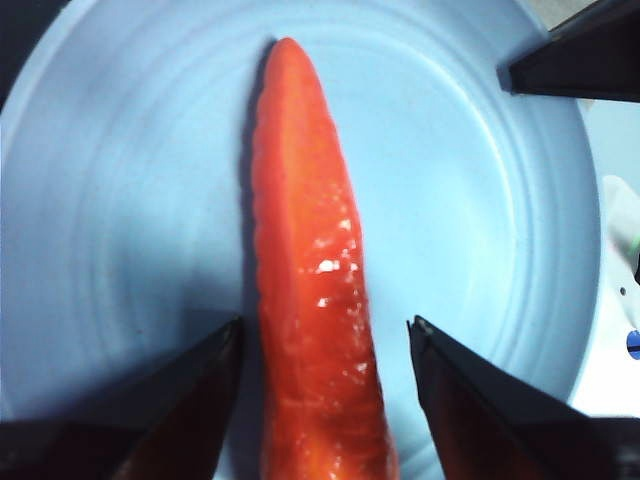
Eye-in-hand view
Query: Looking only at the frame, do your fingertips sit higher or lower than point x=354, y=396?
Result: higher
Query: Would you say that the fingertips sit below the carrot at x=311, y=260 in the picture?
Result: yes
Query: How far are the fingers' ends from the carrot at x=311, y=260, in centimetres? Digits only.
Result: 2.6
